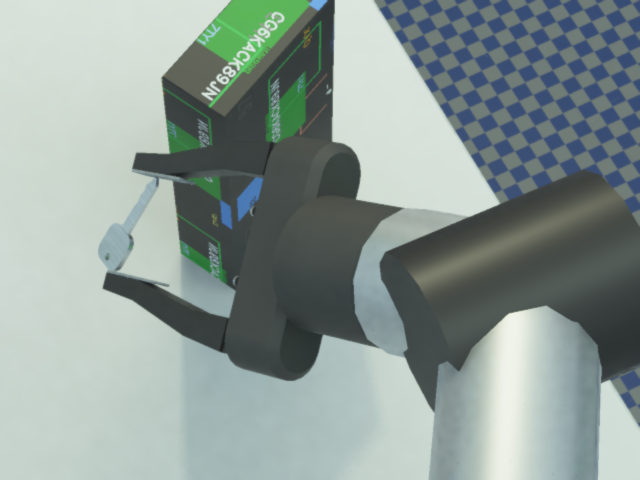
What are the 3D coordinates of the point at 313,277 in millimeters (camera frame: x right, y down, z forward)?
(-3, 17, 1003)

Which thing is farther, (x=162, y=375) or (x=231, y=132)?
(x=162, y=375)

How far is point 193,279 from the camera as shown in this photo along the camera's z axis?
4.258 ft

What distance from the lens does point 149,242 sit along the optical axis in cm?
130.8

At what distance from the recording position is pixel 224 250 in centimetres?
125.6

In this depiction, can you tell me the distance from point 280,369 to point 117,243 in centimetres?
15.4

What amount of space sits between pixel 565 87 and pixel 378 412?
0.925 m

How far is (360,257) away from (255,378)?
30.2 cm

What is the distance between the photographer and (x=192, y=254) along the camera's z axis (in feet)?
4.243

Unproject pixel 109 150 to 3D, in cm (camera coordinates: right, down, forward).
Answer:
(-12.4, -5.3, 133.6)

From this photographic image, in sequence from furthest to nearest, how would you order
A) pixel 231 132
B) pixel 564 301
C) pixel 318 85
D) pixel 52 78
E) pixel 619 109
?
1. pixel 619 109
2. pixel 52 78
3. pixel 318 85
4. pixel 231 132
5. pixel 564 301

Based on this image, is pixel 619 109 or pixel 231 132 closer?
pixel 231 132

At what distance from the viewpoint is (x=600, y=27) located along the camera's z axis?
2.162 m

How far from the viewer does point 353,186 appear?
105.4 cm

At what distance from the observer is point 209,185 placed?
3.930 ft

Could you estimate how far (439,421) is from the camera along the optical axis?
899 mm

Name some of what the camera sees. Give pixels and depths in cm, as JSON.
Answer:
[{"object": "box", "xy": [245, 98], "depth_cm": 112.7}]

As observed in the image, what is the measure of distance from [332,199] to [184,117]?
0.486 feet
